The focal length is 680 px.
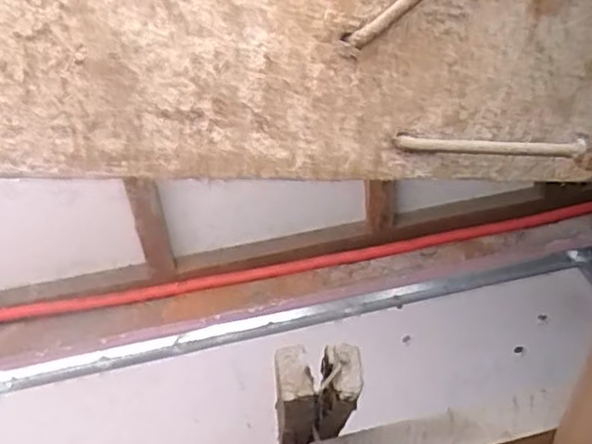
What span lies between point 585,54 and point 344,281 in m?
1.084

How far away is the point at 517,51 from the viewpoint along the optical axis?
0.861ft

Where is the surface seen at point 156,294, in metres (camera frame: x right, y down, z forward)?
(-0.265, 0.139, 1.321)

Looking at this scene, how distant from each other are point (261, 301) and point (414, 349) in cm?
30.4

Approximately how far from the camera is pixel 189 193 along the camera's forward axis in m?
1.242

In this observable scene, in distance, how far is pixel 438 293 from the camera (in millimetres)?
1344

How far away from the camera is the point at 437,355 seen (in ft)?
4.066

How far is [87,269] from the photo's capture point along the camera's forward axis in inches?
52.19

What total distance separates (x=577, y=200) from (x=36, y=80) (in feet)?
4.388

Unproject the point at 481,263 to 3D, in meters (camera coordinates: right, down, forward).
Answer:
(0.373, 0.083, 1.347)

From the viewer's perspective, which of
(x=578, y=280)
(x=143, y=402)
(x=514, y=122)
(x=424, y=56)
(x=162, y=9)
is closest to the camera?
(x=162, y=9)

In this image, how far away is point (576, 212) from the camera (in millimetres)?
1390

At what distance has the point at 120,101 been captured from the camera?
243 millimetres

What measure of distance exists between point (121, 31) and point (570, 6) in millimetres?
168

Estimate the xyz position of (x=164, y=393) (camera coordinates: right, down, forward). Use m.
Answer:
(-0.225, 0.295, 1.195)

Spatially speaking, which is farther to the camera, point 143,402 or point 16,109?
point 143,402

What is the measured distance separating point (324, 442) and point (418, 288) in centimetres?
81.3

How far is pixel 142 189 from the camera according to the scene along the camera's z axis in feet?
3.936

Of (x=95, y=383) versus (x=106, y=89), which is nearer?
(x=106, y=89)

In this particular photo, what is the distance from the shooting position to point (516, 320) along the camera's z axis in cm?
125.5

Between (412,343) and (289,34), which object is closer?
(289,34)

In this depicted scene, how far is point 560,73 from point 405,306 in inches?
42.40

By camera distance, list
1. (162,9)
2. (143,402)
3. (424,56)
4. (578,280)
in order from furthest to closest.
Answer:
(578,280), (143,402), (424,56), (162,9)
